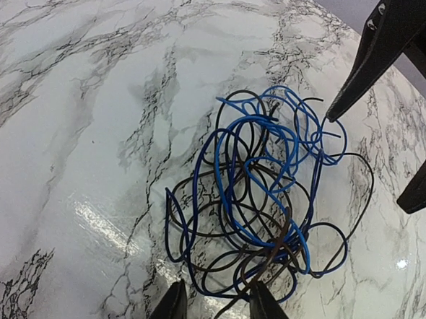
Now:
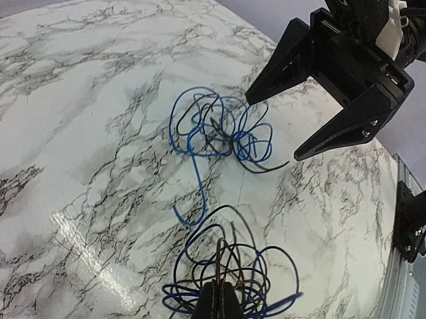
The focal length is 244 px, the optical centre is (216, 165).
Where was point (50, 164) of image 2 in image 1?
[59, 243]
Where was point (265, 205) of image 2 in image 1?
[343, 211]
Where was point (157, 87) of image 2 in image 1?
[173, 73]
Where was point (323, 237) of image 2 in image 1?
[397, 228]
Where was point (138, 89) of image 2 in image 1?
[149, 83]
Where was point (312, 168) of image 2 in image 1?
[374, 143]
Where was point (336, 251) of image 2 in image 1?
[409, 240]
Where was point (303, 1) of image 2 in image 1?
out of view
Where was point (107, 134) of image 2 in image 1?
[125, 170]
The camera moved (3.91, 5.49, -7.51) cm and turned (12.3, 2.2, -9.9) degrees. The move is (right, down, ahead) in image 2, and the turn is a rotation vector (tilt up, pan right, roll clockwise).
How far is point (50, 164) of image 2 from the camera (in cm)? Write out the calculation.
In image 1: (59, 243)
Lens distortion: too large to triangulate
Depth ≈ 18.1 cm
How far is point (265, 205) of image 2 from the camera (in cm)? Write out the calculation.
In image 1: (343, 211)
Lens distortion: too large to triangulate
Depth ≈ 25.4 cm
